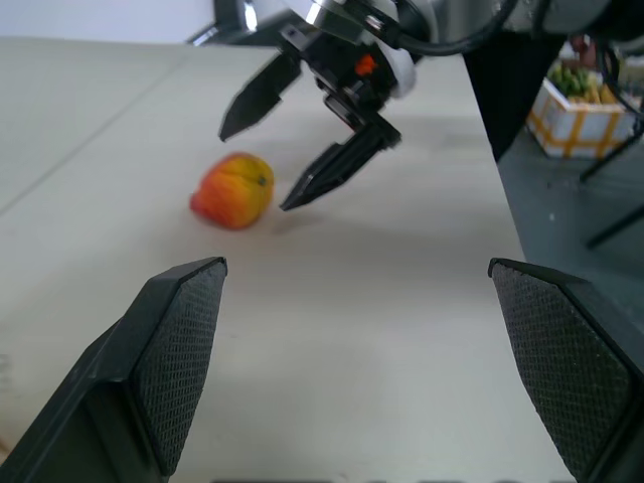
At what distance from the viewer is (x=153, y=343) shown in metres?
0.06

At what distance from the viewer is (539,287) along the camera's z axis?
81mm

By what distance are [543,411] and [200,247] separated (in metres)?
0.23

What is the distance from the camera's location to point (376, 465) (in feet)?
0.52

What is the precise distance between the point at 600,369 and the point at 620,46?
12.45 inches

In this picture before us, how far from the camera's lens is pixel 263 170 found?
0.882 ft

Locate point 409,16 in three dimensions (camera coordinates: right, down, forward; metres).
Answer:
(0.050, -0.132, 0.230)

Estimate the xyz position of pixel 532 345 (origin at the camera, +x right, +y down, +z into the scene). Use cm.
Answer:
(4.4, 2.2, 8.3)

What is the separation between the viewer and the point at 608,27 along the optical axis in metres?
0.26

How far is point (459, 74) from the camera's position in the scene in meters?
0.56

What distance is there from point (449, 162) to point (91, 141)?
342 millimetres

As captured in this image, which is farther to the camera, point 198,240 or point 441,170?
point 441,170

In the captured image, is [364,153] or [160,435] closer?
[160,435]

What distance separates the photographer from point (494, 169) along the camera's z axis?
0.34 metres

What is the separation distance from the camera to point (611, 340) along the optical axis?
0.06 m

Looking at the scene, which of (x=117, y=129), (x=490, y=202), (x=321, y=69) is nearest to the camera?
(x=321, y=69)

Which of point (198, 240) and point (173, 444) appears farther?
point (198, 240)

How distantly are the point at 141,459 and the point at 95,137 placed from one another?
406 mm

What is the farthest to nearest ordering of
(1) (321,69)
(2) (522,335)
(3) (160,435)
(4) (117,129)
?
(4) (117,129), (1) (321,69), (2) (522,335), (3) (160,435)

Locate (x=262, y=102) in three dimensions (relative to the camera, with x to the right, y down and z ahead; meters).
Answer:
(-0.042, -0.098, 0.276)

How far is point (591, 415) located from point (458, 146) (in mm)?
344

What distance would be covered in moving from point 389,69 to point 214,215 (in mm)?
148

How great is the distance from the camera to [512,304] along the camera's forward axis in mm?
93
